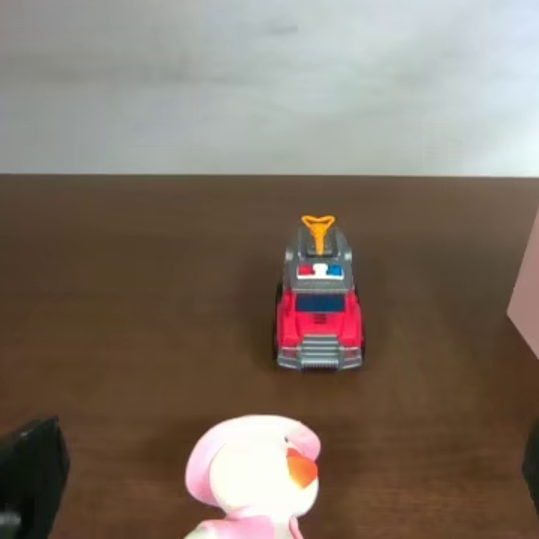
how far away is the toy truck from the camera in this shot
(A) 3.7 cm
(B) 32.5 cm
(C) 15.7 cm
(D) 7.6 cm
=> (B)
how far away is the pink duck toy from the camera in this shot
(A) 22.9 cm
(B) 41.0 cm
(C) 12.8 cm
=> (A)
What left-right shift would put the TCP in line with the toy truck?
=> right: 1.3 cm
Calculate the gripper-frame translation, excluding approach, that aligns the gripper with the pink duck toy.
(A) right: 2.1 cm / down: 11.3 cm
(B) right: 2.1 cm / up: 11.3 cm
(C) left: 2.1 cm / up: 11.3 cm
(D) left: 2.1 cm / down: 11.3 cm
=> (D)
